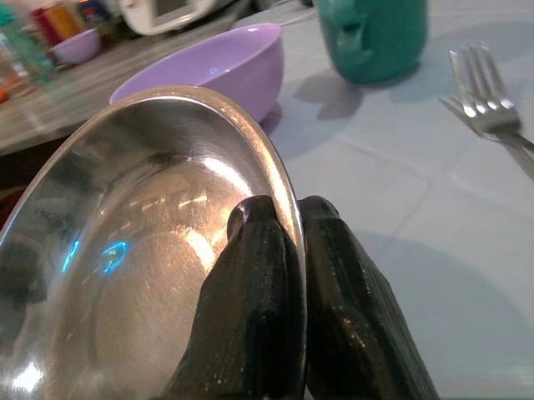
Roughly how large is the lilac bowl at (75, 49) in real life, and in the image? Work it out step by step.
Actual size ≈ 13.5 cm
Endpoints: (57, 58), (99, 39)
Size in pixels = sqrt((99 - 57)^2 + (58 - 39)^2) = 46 px
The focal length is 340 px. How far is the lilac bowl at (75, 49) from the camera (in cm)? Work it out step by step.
Depth = focal length * actual size / size in pixels = 340 * 13.5 / 46 = 99.8 cm
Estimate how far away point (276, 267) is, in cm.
6.4
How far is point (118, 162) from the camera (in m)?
0.165
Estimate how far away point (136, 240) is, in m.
0.158
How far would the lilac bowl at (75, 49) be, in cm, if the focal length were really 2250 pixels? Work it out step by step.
Depth = focal length * actual size / size in pixels = 2250 * 13.5 / 46 = 660.3 cm
